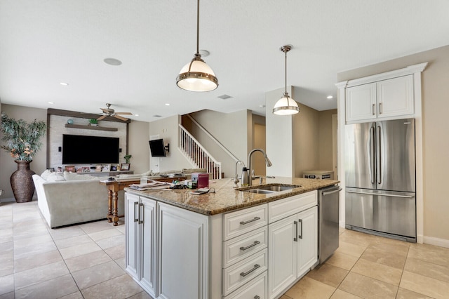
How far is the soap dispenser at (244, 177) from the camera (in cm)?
245.3
